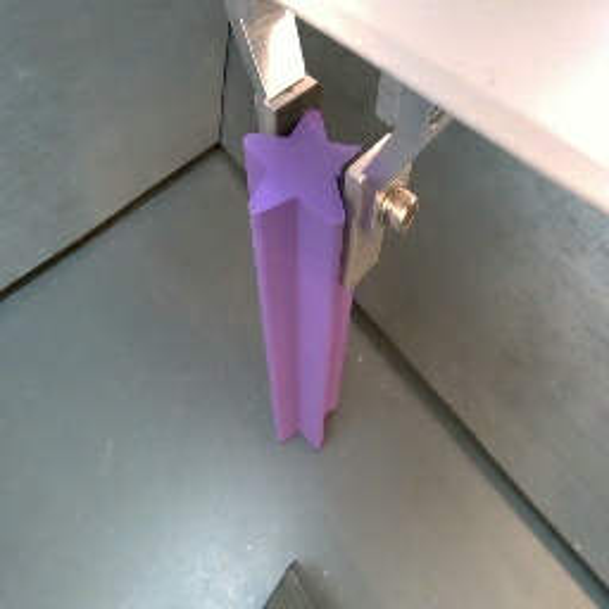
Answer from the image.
**Question:** The point at <112, 160> and the point at <396, 422>: which of them is farther from the lens?
**Answer:** The point at <112, 160> is the farther one.

**Question:** Checking: how far is the point at <44, 412> from the point at <374, 450>, in cm?
**Answer:** Looks like 21.5 cm.

**Question:** I want to know how far the point at <346, 60> is from the camera. Give it in cm.
**Answer:** Looks like 27.0 cm.

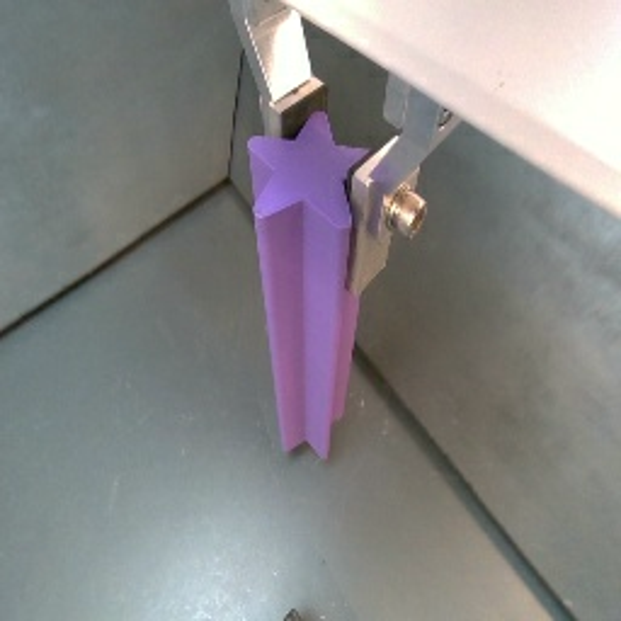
**Question:** The point at <498, 340> and the point at <384, 289>: which of them is farther from the lens?
**Answer:** The point at <384, 289> is the farther one.

**Question:** Checking: how far is the point at <110, 115> from the point at <433, 234>, in cm?
**Answer:** Looks like 25.7 cm.

**Question:** I want to know how far the point at <110, 115> is from the camera. Give it in cm.
**Answer:** Looks like 30.0 cm.

